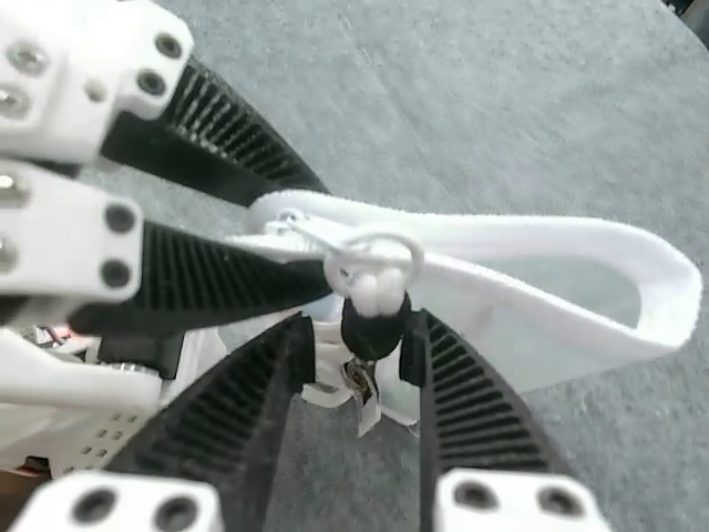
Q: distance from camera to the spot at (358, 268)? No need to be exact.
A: Roughly 12 cm.
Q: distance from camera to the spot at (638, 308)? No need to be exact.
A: Roughly 13 cm.
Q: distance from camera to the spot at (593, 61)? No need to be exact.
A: Roughly 45 cm.
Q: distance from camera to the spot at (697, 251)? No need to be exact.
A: Roughly 37 cm.
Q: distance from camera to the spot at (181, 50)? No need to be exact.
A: Roughly 11 cm.
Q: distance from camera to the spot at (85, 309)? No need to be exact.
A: Roughly 10 cm.
